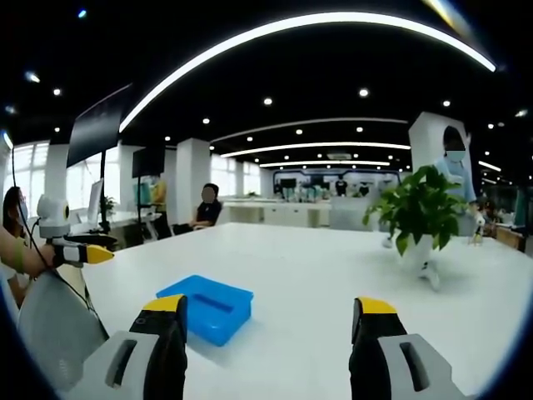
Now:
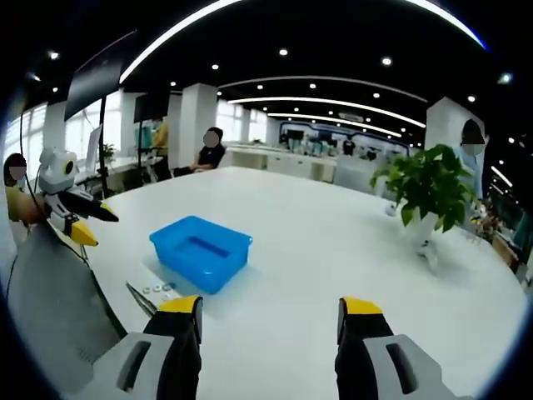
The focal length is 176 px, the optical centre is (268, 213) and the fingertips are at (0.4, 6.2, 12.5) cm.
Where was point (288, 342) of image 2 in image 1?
[295, 383]
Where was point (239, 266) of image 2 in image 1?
[243, 320]
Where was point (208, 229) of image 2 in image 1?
[211, 287]
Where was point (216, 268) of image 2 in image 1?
[221, 322]
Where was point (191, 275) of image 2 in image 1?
[198, 329]
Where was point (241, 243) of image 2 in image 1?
[244, 299]
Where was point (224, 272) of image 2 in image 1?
[229, 326]
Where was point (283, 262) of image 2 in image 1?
[285, 312]
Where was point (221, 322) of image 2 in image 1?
[230, 370]
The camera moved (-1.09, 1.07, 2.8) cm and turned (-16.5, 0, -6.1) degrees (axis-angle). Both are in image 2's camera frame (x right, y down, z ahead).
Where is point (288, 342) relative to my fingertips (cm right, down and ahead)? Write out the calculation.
In image 1: (295, 383)
Lens distortion: too large to triangulate
Estimated depth ≈ 18.3 cm
Right of the camera ≈ 2.6 cm
Down from the camera ≈ 16.9 cm
Offset = (right, down, depth) - fingertips = (2.6, 16.9, 18.3) - (0.4, 6.2, 12.5) = (2.2, 10.7, 5.8) cm
Would the fingertips close on that exact spot? no
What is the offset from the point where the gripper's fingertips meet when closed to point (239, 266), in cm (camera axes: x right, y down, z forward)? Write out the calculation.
In image 1: (243, 320)
Lens distortion: too large to triangulate
Estimated depth ≈ 30.1 cm
Right of the camera ≈ -5.2 cm
Down from the camera ≈ 9.4 cm
Offset = (right, down, depth) - fingertips = (-5.2, 9.4, 30.1) - (0.4, 6.2, 12.5) = (-5.6, 3.2, 17.6) cm
Would the fingertips close on that exact spot? no
